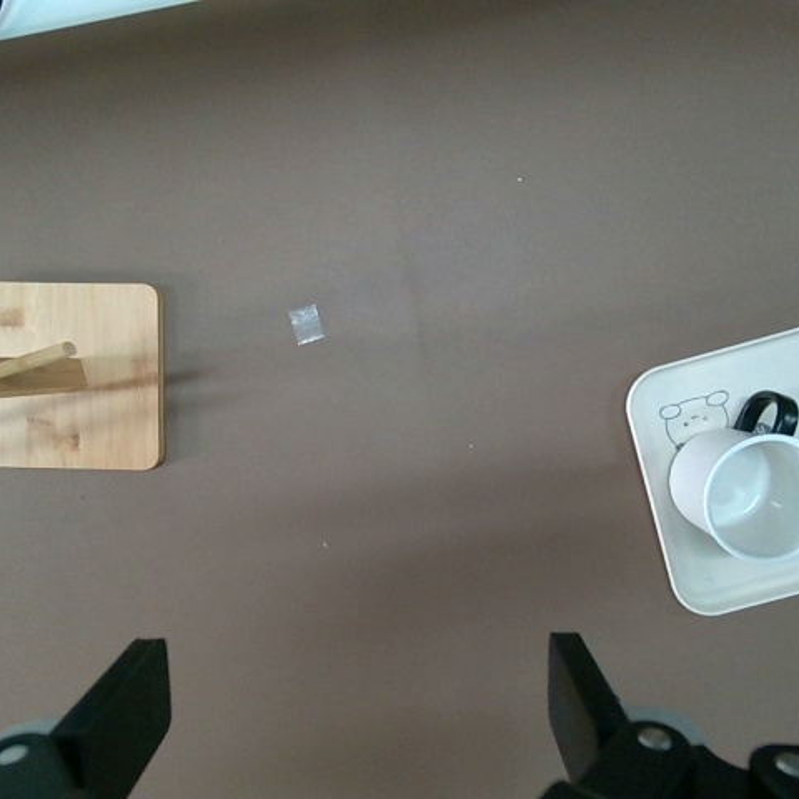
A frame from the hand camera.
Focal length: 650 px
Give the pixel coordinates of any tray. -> (x=651, y=483)
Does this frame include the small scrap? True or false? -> true
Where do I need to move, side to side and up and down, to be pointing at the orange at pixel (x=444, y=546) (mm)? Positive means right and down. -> no orange in this image
